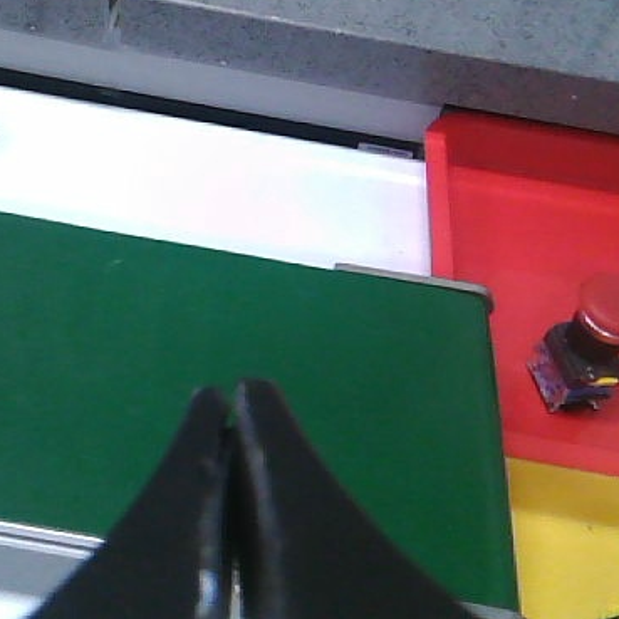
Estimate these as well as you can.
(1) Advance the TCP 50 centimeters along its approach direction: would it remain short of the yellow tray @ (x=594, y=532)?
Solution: Nope.
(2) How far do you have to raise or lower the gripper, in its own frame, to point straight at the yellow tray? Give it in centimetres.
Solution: down: 20.6
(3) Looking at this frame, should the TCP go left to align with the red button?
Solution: Nope.
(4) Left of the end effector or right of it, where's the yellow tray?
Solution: right
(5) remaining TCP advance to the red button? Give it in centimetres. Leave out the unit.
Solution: 26.1
